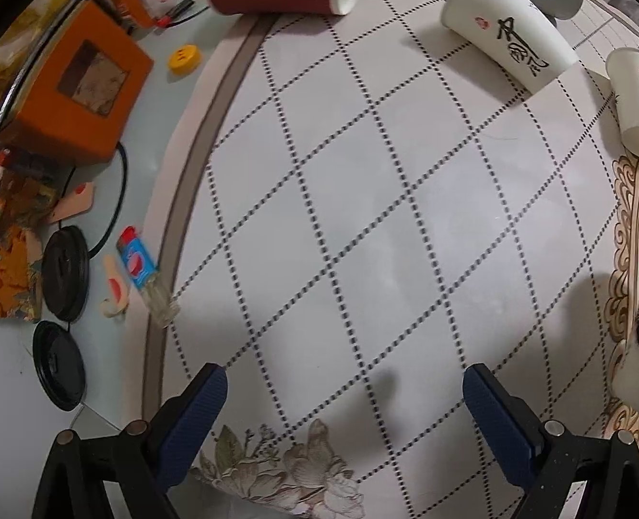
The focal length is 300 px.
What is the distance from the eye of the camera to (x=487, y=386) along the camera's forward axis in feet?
0.27

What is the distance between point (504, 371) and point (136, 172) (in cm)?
30.4

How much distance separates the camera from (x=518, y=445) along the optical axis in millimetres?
57

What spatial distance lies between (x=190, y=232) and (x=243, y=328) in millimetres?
73

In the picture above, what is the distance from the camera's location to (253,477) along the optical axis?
161 mm

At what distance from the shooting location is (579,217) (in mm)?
141

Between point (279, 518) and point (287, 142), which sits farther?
point (279, 518)

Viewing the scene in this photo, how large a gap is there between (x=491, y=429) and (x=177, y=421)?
101 mm

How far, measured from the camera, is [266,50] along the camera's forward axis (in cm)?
18.8

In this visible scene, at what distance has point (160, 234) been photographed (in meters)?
0.19

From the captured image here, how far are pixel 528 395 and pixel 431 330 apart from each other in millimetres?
85

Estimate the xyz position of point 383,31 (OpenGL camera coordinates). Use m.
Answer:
(0.044, 0.178, -0.175)

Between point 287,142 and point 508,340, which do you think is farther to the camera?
point 287,142

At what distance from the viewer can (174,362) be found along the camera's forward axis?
0.583ft

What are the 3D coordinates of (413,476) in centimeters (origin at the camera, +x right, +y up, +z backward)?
(5.8, -13.9, -14.6)

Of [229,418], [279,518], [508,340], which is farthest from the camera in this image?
[279,518]

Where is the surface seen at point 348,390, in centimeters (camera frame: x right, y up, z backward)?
(1.6, -7.5, -15.8)

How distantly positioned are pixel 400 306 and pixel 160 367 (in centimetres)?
16.9

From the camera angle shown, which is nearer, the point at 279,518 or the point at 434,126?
the point at 434,126

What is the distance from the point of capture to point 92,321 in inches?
7.87

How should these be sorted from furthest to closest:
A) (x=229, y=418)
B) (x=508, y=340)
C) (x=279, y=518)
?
(x=279, y=518) > (x=229, y=418) > (x=508, y=340)

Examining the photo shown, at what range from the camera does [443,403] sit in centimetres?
14.8

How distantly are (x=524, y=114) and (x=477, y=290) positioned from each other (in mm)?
134
